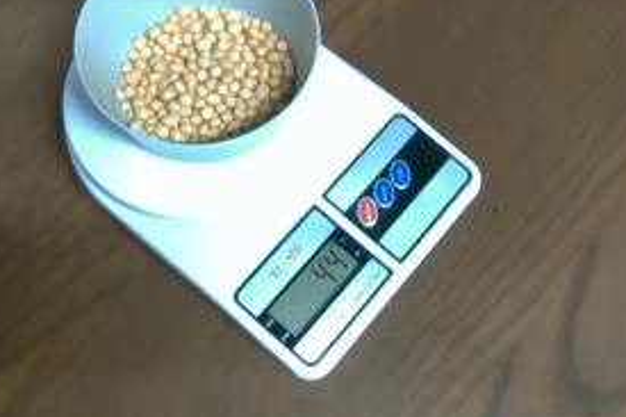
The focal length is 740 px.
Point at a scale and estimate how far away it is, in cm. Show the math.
Pixel: (235, 229)
Edges: (166, 262), (338, 58)
Apparent size = sqrt((338 - 166)**2 + (262 - 58)**2) = 267 px
Physical size ~ 15.4 cm
Distance from the camera = focal length * physical size / apparent size = 740 * 15.4 / 267 = 42.7 cm
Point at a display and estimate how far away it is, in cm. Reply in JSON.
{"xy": [319, 274], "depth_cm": 39.1}
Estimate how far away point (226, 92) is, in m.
0.392
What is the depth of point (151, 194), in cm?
38.8
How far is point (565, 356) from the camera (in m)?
0.393
